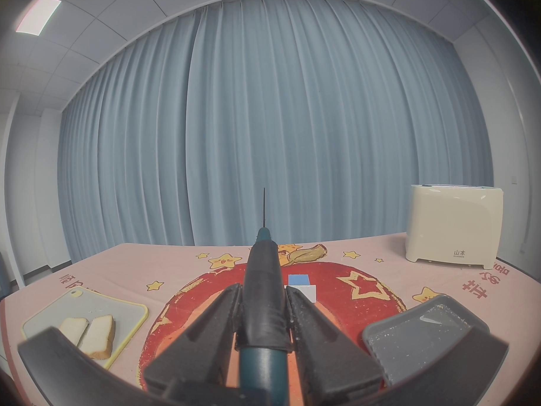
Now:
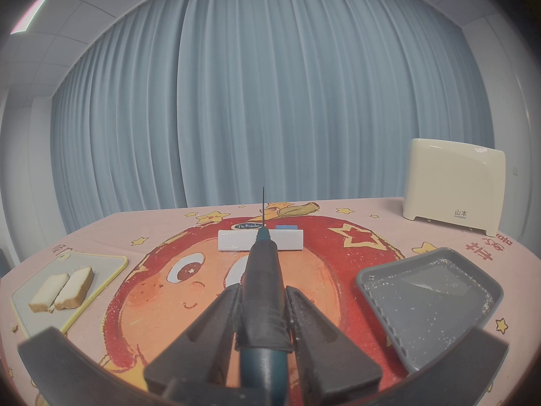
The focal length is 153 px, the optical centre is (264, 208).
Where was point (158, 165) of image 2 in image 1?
[165, 194]
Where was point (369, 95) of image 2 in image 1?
[369, 127]
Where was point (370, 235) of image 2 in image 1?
[376, 283]
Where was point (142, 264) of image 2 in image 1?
[164, 315]
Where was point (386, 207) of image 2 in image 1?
[389, 248]
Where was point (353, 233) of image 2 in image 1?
[360, 283]
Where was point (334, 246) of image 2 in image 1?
[343, 299]
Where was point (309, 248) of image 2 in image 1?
[321, 301]
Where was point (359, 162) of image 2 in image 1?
[361, 193]
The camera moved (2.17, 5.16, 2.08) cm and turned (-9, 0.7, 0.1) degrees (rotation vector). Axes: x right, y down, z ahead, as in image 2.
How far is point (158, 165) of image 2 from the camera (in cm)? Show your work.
Same point in image 1: (165, 194)
Lens distortion: too large to triangulate
Depth by eye ≈ 91.6 cm
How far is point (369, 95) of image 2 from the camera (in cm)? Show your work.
Same point in image 1: (369, 127)
Lens distortion: too large to triangulate
Depth by eye ≈ 66.8 cm
